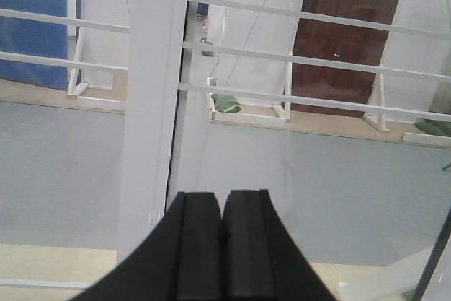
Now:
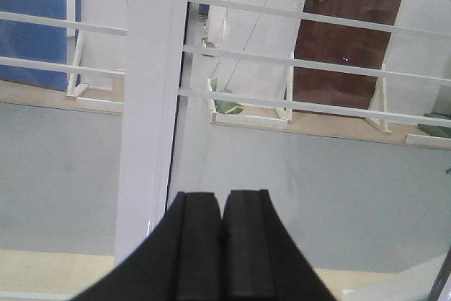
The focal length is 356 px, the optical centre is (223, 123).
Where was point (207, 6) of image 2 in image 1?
[207, 5]
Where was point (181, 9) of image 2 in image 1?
[180, 8]
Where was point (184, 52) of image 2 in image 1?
[184, 48]
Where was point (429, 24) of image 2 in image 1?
[426, 22]
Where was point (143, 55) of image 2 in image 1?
[143, 53]
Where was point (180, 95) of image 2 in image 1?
[180, 90]
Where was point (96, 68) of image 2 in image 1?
[97, 66]
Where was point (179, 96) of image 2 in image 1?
[179, 91]
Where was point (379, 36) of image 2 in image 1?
[377, 34]
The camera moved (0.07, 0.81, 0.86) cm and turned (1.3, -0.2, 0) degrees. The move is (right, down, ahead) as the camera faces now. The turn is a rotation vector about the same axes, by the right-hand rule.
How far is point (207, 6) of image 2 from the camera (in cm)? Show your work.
In image 1: (207, 5)
Lens distortion: small
Corrected for the turn = (207, 5) rotated by (-1.3, 0.2, 0) degrees = (208, 14)
Disparity in y = 14 − 6 = 8 px, too small to triangulate
Estimated depth ≈ 49.3 cm
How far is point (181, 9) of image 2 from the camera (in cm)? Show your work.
In image 1: (180, 8)
Lens distortion: small
Corrected for the turn = (180, 8) rotated by (-1.3, 0.2, 0) degrees = (182, 17)
Disparity in y = 17 − 9 = 8 px, too small to triangulate
Estimated depth ≈ 48.6 cm
